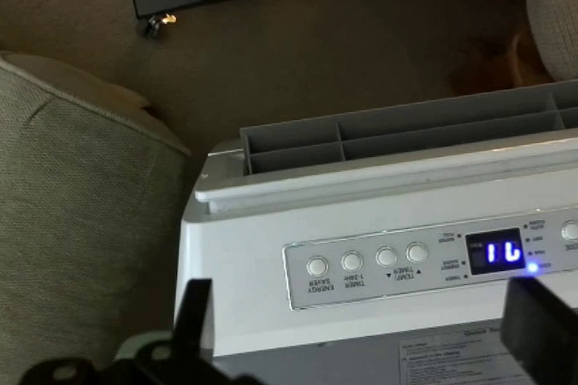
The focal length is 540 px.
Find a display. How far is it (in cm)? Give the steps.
Pixel: (495, 247)
Opposite edges: (468, 255), (521, 247)
Size in the image = √((521 - 468)² + (255 - 247)²) = 54 px
Actual size ≈ 3.9 cm
Depth = focal length × actual size / size in the image = 540 × 3.9 / 54 = 39.0 cm
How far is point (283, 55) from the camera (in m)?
1.18
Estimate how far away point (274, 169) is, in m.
0.47
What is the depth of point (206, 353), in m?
0.14
